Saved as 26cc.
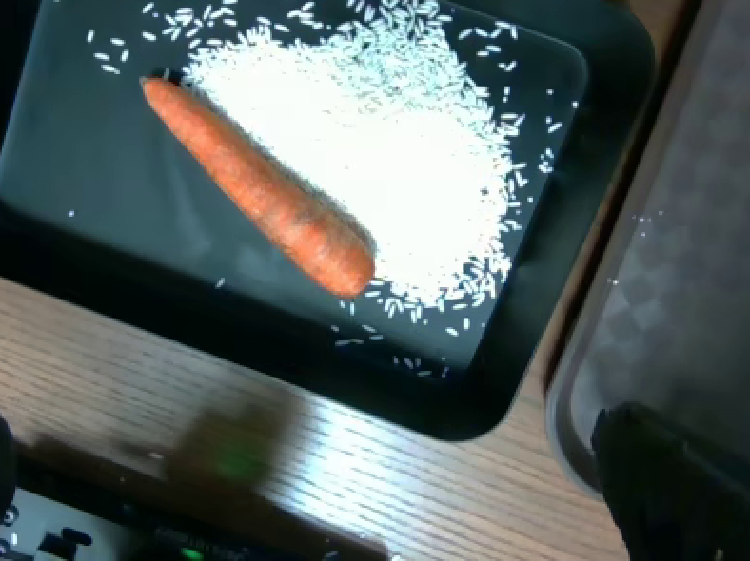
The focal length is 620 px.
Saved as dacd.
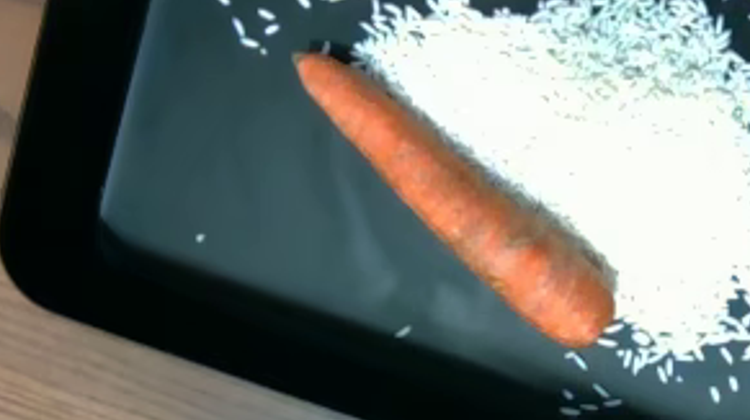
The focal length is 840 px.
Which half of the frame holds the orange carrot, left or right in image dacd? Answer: right
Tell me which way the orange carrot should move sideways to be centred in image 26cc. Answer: right
